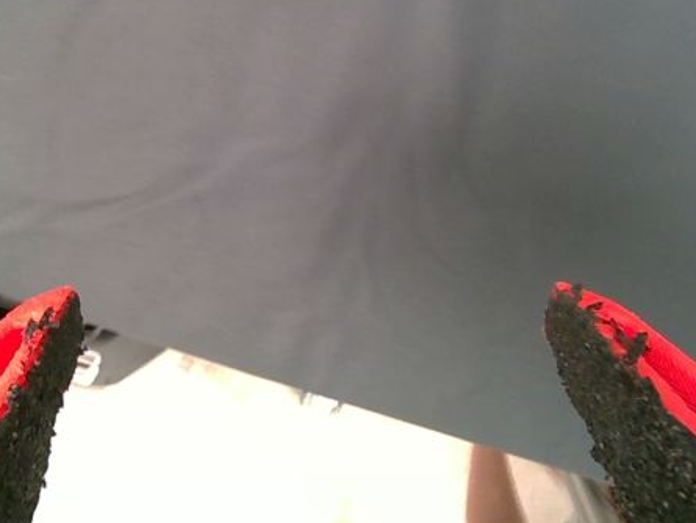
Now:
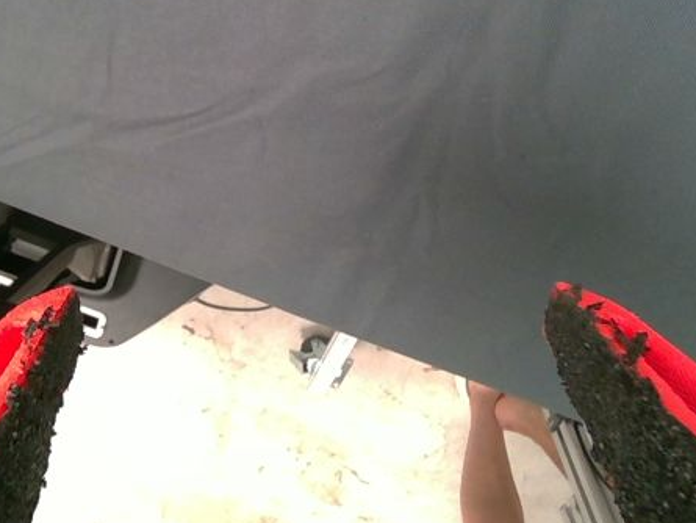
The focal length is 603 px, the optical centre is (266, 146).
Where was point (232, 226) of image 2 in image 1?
[181, 294]
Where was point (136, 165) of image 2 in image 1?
[85, 242]
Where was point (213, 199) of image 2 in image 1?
[161, 271]
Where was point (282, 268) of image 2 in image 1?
[233, 332]
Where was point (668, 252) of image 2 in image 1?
hidden
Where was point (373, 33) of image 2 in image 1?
[297, 111]
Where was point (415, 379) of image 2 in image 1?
hidden
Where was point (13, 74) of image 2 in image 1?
out of view
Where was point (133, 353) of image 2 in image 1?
[133, 389]
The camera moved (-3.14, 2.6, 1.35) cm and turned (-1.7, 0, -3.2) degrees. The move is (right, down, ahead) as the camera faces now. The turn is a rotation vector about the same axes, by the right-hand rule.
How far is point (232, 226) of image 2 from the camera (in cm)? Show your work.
In image 1: (181, 294)
Lens distortion: small
Corrected for the turn = (181, 294) rotated by (1.7, 0, 3.2) degrees = (174, 270)
Parallax in x = 174 - 232 = -58 px
Pixels from centre = 174 - 266 = -92 px
Depth = (focal length * move right - pixels from centre * move ahead) / parallax = (603 * (-3.14) - (-92) * 1.35) / (-58) = (-1893.42 - (-124.2)) / (-58) = -1769.22 / (-58) = 30.5 cm
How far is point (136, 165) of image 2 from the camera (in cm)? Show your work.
In image 1: (85, 242)
Lens distortion: small
Corrected for the turn = (85, 242) rotated by (1.7, 0, 3.2) degrees = (81, 214)
Parallax in x = 81 - 136 = -55 px
Pixels from centre = 81 - 266 = -185 px
Depth = (focal length * move right - pixels from centre * move ahead) / parallax = (603 * (-3.14) - (-185) * 1.35) / (-55) = (-1893.42 - (-249.75)) / (-55) = -1643.67 / (-55) = 29.9 cm
